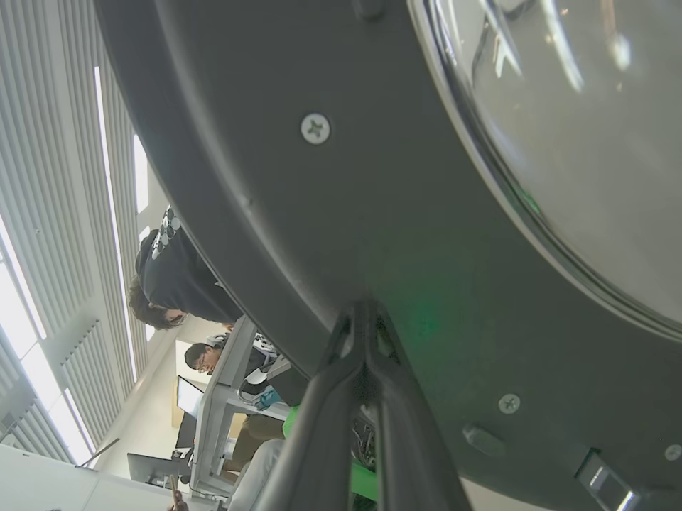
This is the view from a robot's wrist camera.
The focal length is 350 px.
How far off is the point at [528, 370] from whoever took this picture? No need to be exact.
12 centimetres from the camera.
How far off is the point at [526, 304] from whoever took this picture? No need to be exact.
12 centimetres from the camera.
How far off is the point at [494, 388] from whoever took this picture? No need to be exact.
12 centimetres from the camera.
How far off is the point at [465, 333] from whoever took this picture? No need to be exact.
12 centimetres from the camera.
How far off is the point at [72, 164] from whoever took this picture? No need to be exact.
237 centimetres from the camera.
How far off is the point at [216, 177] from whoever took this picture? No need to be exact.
10 centimetres from the camera.
